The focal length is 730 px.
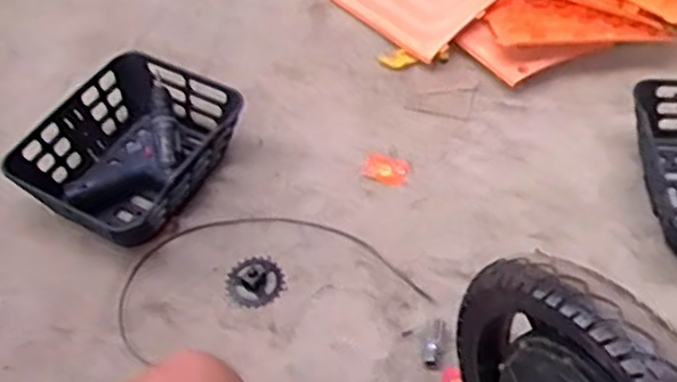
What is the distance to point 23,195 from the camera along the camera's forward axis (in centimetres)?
121.1

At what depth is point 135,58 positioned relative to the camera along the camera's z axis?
4.242 feet

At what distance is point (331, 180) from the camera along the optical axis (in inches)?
48.01

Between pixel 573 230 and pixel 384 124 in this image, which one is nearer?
pixel 573 230

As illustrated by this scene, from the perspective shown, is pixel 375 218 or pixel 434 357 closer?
pixel 434 357

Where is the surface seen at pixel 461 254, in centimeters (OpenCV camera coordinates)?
(18.9, 9.8, 112.3)

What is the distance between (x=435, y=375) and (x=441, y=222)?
0.262 meters

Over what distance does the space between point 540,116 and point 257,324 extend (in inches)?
24.32

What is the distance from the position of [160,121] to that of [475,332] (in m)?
0.668

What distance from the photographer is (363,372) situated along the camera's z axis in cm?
100.9

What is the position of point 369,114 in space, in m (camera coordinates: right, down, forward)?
(0.055, -0.137, 1.317)

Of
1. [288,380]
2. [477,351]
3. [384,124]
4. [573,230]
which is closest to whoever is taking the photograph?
[477,351]

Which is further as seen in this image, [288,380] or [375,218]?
[375,218]

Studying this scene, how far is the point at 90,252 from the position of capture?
1156mm

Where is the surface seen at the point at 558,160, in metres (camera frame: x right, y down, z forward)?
(0.369, -0.052, 1.230)

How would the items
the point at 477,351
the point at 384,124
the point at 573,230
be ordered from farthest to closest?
the point at 384,124, the point at 573,230, the point at 477,351

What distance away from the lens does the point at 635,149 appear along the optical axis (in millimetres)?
1235

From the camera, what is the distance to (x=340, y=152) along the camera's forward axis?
1.253m

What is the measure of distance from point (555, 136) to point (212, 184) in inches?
23.16

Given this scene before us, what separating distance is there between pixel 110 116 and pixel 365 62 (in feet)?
1.575

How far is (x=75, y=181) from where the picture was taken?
1.178 m

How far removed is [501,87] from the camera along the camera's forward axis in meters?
1.329

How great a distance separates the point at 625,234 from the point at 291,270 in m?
0.520
